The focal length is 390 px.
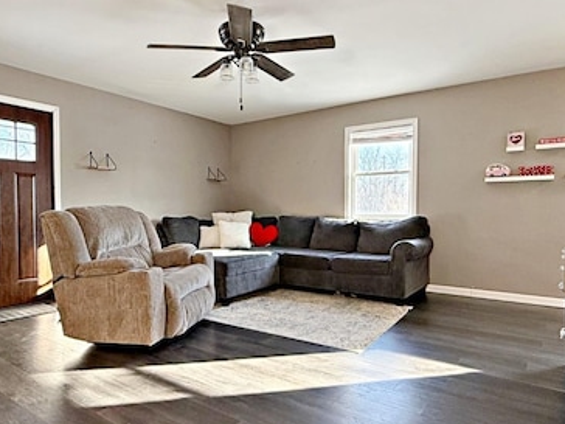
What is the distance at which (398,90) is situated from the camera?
493 cm

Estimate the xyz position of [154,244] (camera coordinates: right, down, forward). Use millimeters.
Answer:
(-1234, 317, 3656)

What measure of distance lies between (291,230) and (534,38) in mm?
3351

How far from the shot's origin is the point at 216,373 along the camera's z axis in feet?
7.87

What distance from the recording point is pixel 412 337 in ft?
10.2

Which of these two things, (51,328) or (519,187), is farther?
(519,187)

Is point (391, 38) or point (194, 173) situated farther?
point (194, 173)

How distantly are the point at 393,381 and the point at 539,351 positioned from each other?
1.27 meters

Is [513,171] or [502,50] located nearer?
[502,50]

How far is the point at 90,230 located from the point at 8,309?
1.58m

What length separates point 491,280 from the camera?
451 centimetres

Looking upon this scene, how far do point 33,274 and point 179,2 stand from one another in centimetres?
314

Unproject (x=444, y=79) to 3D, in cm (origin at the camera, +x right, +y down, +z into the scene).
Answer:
(178, -146, 453)

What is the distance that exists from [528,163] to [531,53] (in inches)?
44.5

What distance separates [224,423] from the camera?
184cm

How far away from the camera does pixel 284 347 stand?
2.88m

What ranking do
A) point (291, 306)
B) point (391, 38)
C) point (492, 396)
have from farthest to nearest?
point (291, 306), point (391, 38), point (492, 396)

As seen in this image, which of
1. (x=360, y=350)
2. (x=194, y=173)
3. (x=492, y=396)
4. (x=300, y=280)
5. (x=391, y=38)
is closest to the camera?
(x=492, y=396)

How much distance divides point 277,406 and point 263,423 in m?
0.18

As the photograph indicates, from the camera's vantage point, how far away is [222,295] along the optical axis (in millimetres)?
4088

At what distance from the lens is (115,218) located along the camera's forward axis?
3321 millimetres

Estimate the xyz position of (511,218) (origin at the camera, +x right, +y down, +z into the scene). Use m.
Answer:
(2.46, 0.08, 4.42)

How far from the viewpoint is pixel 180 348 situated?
111 inches
